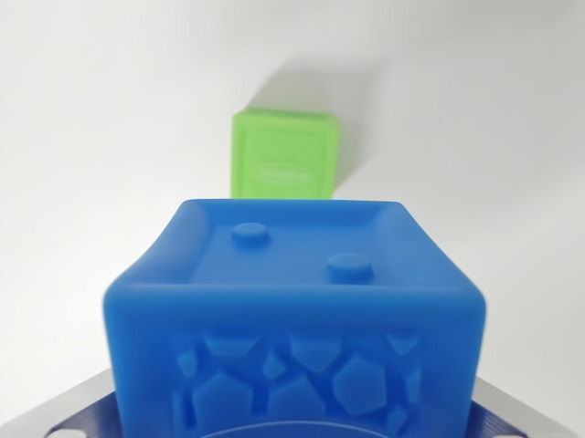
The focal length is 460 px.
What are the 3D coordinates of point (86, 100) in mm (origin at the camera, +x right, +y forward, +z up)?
(-126, 275, 71)

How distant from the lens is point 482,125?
27.9 cm

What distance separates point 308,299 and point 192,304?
0.02m

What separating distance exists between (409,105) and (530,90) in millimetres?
70

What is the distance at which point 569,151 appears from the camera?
28.3 cm

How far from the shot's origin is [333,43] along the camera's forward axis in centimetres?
26.5

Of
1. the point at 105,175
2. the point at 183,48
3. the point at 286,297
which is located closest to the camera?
the point at 286,297

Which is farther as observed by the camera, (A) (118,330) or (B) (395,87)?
(B) (395,87)

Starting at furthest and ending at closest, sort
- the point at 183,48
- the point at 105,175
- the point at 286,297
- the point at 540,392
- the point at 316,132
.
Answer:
1. the point at 540,392
2. the point at 105,175
3. the point at 183,48
4. the point at 316,132
5. the point at 286,297

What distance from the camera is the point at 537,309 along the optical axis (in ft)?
1.04

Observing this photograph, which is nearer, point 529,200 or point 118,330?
point 118,330

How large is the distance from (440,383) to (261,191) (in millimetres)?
173

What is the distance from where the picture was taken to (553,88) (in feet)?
0.89

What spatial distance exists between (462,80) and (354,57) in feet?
0.21

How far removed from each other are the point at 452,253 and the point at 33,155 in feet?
0.89

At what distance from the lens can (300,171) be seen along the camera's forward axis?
235 mm

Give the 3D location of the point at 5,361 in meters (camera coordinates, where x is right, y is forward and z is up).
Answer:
(-0.209, 0.330, -0.100)

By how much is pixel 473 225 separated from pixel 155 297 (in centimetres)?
26.5

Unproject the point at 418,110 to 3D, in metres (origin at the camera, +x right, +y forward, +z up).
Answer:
(0.071, 0.276, 0.065)

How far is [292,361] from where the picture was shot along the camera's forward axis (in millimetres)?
71

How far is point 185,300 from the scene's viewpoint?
0.227ft

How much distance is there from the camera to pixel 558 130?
280 millimetres

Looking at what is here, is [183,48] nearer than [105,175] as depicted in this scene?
Yes
